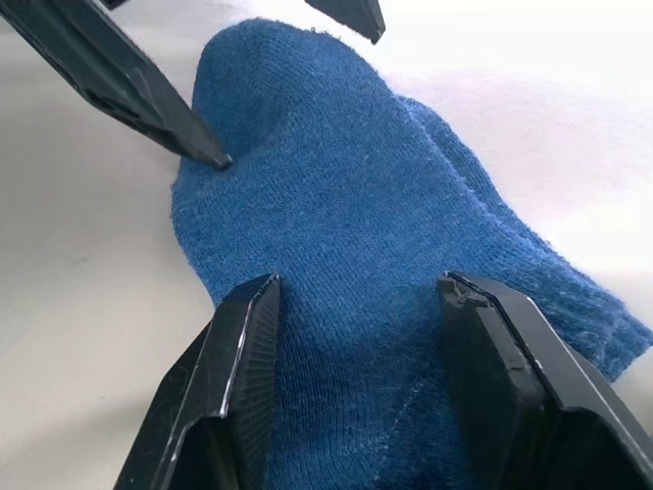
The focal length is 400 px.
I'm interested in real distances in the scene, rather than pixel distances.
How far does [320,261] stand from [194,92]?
8.1 centimetres

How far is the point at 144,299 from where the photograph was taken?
111 millimetres

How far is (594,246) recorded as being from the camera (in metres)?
0.112

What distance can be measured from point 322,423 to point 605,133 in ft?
0.501

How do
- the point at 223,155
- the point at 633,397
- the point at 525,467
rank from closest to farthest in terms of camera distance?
1. the point at 525,467
2. the point at 633,397
3. the point at 223,155

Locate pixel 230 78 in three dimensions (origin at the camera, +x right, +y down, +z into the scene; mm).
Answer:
(-30, -54, 129)

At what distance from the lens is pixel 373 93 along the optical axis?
11.9 cm

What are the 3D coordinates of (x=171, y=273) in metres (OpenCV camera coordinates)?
(-0.044, 0.008, 0.116)

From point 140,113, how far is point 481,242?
0.091 meters

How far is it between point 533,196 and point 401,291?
2.48 inches

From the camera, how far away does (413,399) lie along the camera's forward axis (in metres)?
0.087

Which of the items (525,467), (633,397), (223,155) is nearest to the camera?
(525,467)

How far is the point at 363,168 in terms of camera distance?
0.111 m

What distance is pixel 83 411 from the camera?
0.096m

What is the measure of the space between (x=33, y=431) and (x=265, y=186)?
0.082 m

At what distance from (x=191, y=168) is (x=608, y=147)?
150mm

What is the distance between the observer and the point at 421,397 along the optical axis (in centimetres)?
8.7

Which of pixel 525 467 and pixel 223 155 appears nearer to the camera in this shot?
pixel 525 467

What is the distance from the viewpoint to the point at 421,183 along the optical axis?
0.361ft

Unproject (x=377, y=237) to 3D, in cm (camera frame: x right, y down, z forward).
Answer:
(1.4, -0.2, 10.5)

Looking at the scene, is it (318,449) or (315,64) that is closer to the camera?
(318,449)

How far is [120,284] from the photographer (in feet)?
0.378

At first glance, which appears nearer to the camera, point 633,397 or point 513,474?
point 513,474
